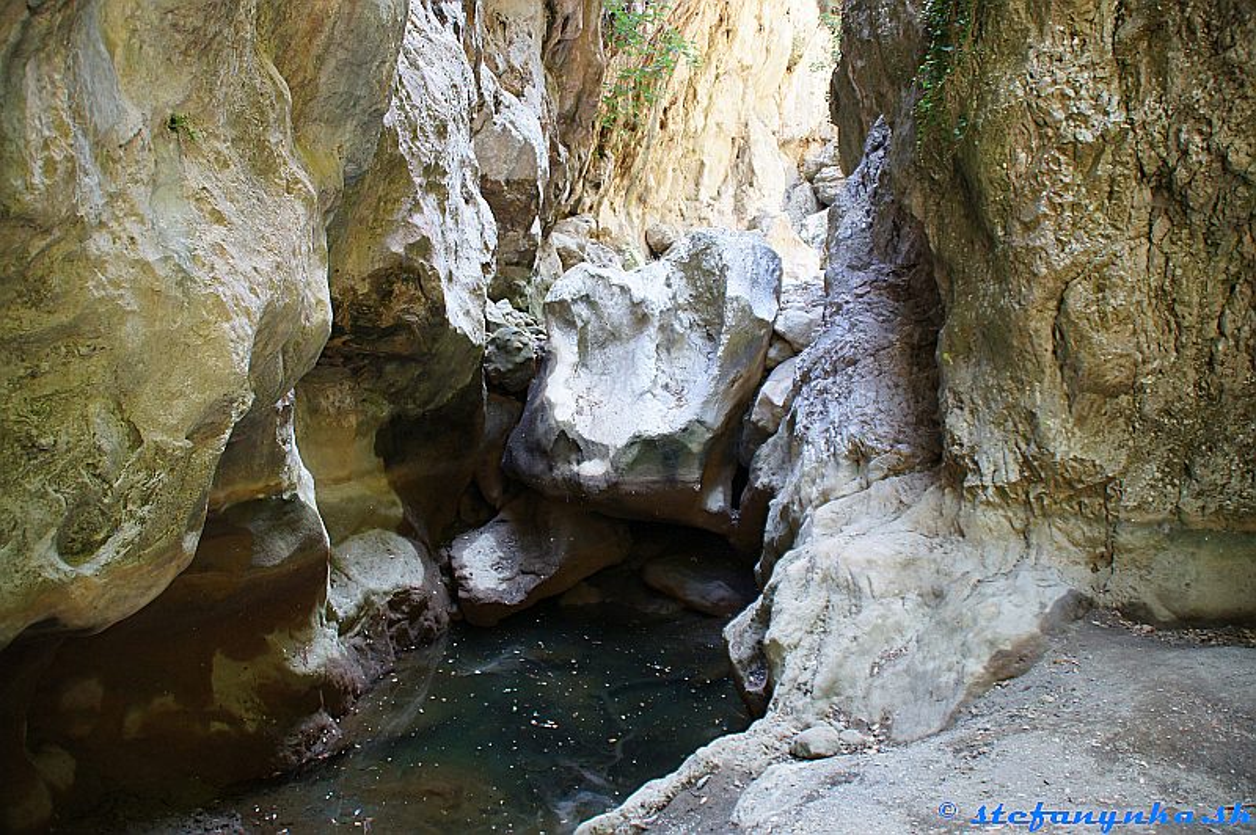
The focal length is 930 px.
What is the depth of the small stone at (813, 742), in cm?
379.5
